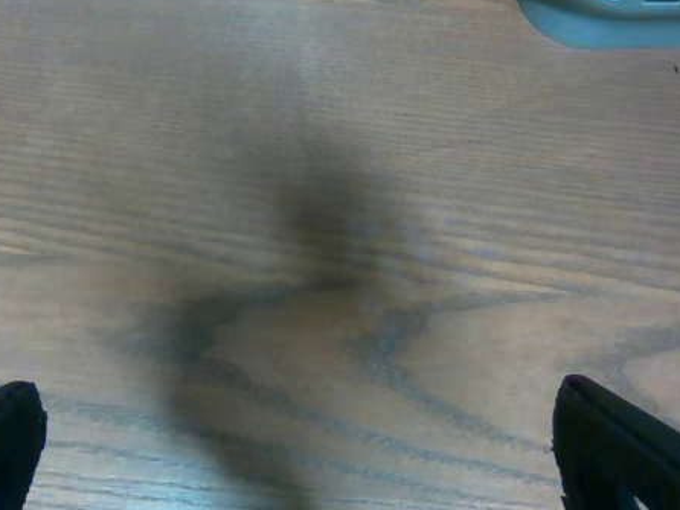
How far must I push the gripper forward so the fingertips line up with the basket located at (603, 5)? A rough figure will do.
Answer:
About 0.23 metres, forward only.
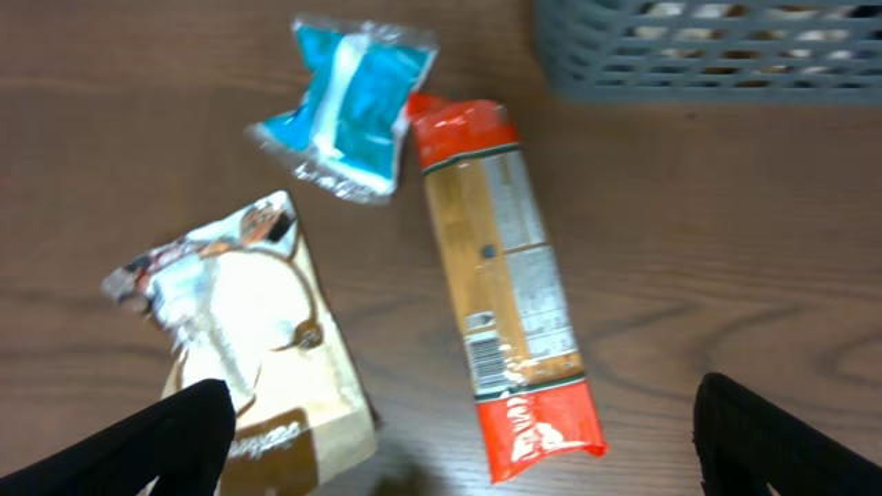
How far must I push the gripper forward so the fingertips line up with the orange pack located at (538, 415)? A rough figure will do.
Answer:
About 0.16 metres, forward only.
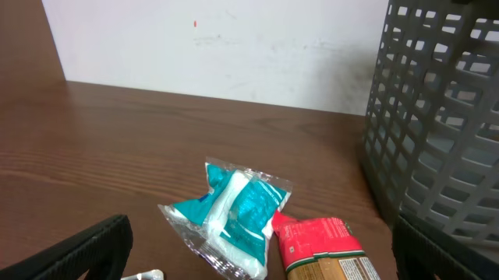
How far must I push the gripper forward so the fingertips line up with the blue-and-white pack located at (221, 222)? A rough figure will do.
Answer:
About 0.10 metres, forward only.
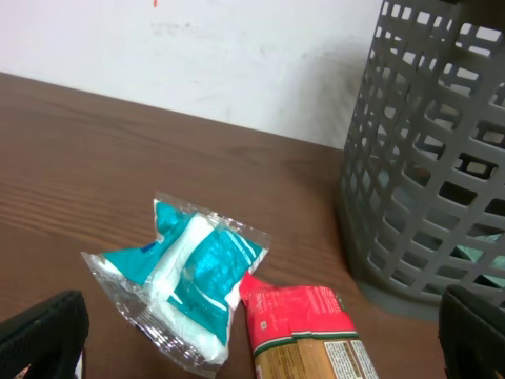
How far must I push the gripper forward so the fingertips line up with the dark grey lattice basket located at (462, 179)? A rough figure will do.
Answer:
About 0.13 metres, forward only.
